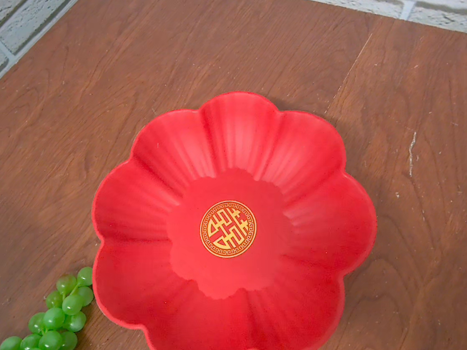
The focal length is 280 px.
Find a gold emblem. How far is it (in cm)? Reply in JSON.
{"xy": [229, 222], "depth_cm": 30.4}
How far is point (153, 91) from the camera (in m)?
0.414
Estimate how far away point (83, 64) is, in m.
0.473
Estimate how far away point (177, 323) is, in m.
0.249
